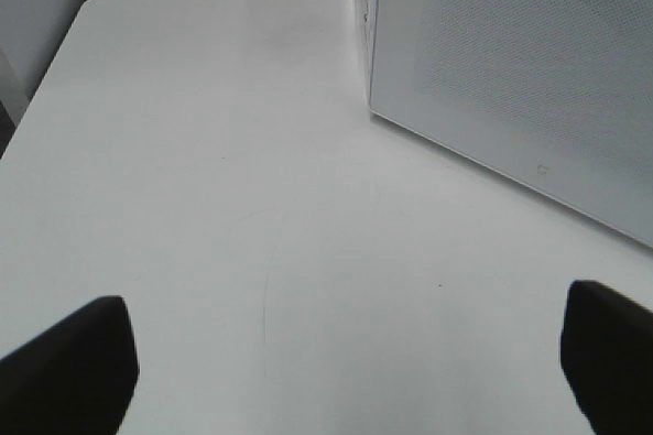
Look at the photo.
Q: How much more must the gripper move forward for its fingers to be level with the microwave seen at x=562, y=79?
A) 28.9 centimeters
B) 17.0 centimeters
A: A
Q: sideways offset the microwave vs gripper
A) 15.3 centimeters right
B) 15.3 centimeters left
A: A
Q: From the gripper's perspective, how far above or below its aim is the microwave?
A) 2.3 centimeters up
B) 2.3 centimeters down
A: A
